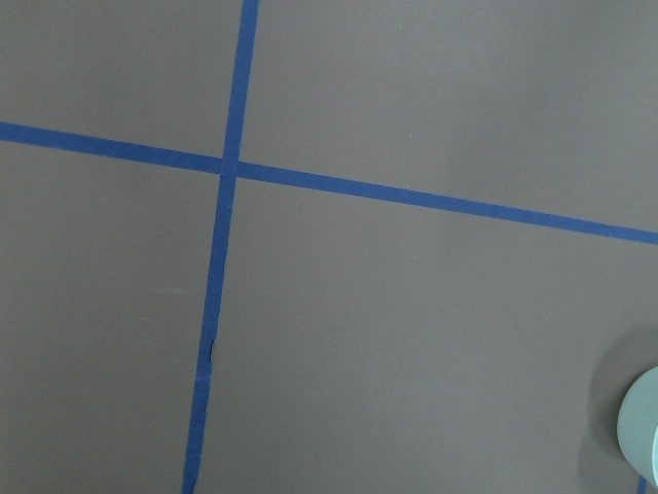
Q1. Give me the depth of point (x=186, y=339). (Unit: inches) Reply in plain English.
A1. The image puts point (x=186, y=339) at a depth of 12.0 inches.

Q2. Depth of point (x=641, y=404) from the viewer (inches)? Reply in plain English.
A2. The estimated depth of point (x=641, y=404) from the camera is 15.3 inches.

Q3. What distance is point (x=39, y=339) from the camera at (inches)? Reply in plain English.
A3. Looking through the camera, point (x=39, y=339) is about 11.0 inches away.

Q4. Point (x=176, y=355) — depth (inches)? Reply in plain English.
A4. In camera coordinates, point (x=176, y=355) has a depth of 11.9 inches.

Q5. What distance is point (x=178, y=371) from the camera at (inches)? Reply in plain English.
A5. The range from the camera to point (x=178, y=371) is 12.0 inches.

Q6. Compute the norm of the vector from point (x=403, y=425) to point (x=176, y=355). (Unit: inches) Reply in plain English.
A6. Measured in 3D, the distance from point (x=403, y=425) to point (x=176, y=355) is 6.8 inches.

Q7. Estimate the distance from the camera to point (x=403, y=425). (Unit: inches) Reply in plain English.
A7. Judging by eye, point (x=403, y=425) is 13.9 inches from the camera.

